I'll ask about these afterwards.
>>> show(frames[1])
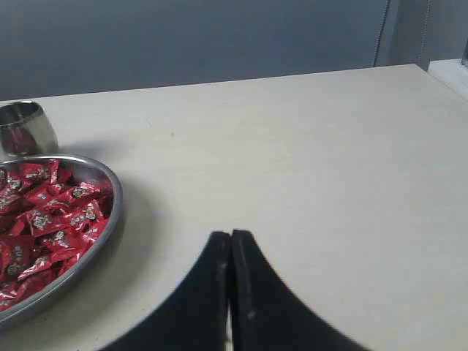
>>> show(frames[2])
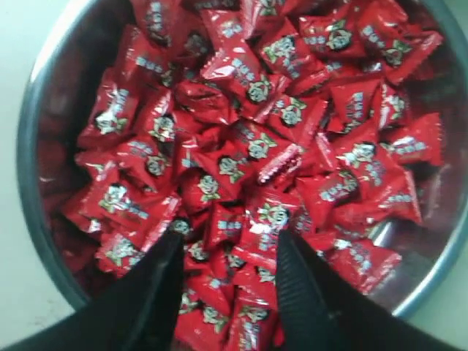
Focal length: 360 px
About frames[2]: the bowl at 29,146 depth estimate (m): 0.172
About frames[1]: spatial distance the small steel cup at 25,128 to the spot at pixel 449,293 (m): 0.464
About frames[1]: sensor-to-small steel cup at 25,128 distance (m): 0.431
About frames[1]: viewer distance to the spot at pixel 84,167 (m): 0.424
